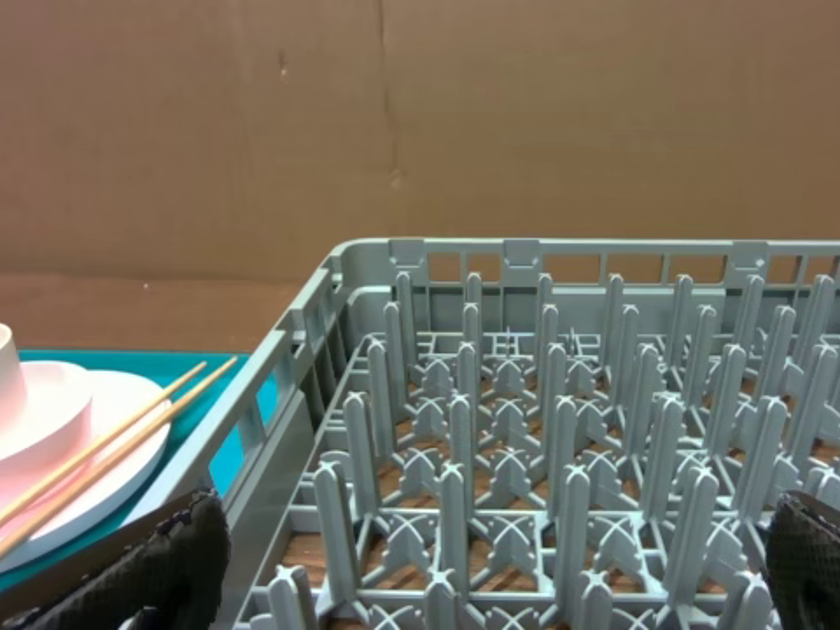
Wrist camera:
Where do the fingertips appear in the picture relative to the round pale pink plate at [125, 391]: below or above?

below

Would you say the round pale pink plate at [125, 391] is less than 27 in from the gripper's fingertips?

yep

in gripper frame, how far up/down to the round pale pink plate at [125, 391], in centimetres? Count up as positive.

-14

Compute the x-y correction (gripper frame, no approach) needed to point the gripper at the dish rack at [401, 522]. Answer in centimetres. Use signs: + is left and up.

+5, -16

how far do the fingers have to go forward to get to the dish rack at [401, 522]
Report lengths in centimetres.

16

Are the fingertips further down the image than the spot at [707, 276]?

yep

